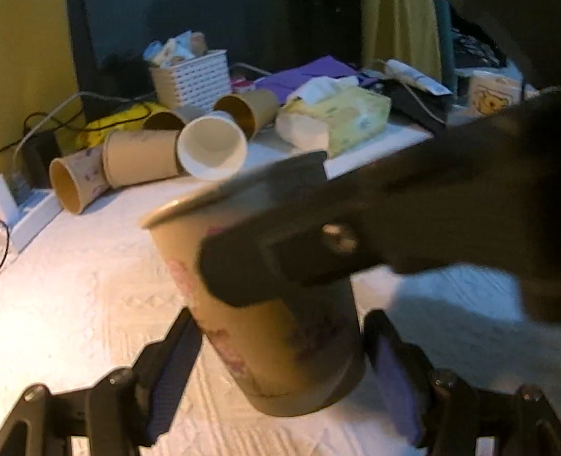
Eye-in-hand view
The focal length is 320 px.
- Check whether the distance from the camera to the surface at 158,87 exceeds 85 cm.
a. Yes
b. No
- b
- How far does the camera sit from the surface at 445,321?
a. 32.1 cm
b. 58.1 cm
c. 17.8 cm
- c
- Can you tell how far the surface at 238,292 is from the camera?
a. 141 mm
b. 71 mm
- b
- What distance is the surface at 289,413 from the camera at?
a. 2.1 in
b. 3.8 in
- b
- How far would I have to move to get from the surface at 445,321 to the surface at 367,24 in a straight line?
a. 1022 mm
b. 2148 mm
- a
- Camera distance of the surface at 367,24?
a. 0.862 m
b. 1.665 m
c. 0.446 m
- a
